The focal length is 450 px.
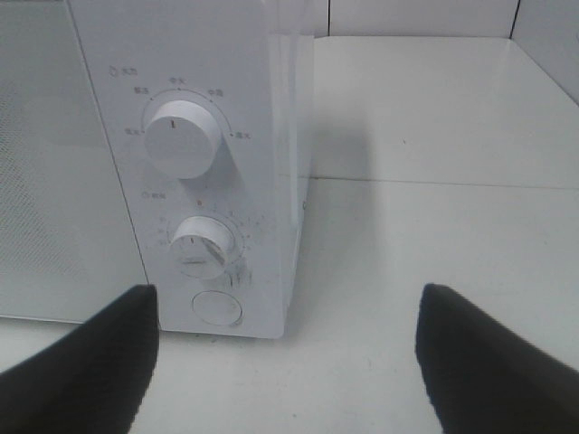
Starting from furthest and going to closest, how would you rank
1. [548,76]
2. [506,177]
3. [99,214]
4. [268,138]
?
1. [548,76]
2. [506,177]
3. [99,214]
4. [268,138]

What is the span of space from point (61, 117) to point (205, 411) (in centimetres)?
20.8

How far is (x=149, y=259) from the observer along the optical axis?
0.303 meters

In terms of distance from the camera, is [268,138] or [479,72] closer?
[268,138]

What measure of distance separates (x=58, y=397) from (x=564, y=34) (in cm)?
93.0

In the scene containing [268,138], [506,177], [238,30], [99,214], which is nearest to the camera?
[238,30]

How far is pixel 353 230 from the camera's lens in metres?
0.470

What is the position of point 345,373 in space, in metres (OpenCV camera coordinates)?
(0.041, 0.127, 0.330)

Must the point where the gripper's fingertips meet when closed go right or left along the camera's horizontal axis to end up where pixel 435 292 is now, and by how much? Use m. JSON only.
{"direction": "right", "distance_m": 0.036}

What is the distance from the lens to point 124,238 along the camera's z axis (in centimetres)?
29.6

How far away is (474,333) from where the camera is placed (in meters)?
0.092

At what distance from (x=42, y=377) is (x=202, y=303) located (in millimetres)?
252

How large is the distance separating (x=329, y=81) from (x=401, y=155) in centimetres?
29.4

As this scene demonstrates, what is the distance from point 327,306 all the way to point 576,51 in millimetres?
654

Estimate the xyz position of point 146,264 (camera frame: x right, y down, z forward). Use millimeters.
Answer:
(-97, 44, 307)

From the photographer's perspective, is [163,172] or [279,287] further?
[279,287]

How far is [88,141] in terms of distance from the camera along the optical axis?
0.844 ft

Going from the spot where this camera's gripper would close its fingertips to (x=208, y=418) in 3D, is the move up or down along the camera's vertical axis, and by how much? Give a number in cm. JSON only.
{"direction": "down", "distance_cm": 11.4}

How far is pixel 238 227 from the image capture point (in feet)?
0.915

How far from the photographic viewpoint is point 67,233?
300mm

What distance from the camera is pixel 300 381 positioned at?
12.80 inches

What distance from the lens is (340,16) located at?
1.027 m

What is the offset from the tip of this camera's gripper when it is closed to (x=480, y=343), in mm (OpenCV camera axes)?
(37, -3, -31)

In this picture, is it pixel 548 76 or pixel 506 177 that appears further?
pixel 548 76

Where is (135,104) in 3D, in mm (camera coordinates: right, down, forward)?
(-81, -50, 240)

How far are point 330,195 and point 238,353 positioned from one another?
234 millimetres

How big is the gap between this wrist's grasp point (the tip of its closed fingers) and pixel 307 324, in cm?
25.8
